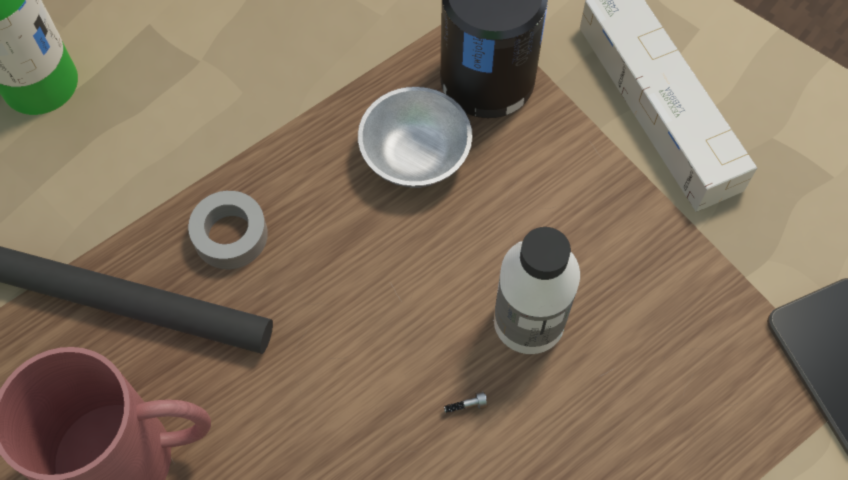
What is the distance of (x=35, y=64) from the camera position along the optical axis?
79.5 cm

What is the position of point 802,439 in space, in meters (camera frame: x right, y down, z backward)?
(0.254, 0.134, -0.735)

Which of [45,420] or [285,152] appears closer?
[45,420]

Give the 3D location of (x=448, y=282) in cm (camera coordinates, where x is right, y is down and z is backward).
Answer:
(1.8, 3.0, -78.4)

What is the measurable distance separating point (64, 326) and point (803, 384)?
51.5 cm

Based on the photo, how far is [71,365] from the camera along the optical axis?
0.67 meters

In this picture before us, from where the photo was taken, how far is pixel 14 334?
768 millimetres

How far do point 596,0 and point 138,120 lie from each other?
0.36m

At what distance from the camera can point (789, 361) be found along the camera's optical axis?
0.76 meters

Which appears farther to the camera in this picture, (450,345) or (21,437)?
(450,345)

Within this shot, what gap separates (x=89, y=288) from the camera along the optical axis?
0.76m

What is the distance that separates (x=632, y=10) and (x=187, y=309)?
0.40 metres

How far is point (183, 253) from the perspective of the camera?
79.4 cm

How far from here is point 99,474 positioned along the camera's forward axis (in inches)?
24.76

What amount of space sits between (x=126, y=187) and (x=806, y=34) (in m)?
1.29

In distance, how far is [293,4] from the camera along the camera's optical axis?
2.917ft

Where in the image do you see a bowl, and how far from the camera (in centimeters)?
[415, 136], 83.1 centimeters

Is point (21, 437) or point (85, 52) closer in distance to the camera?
point (21, 437)
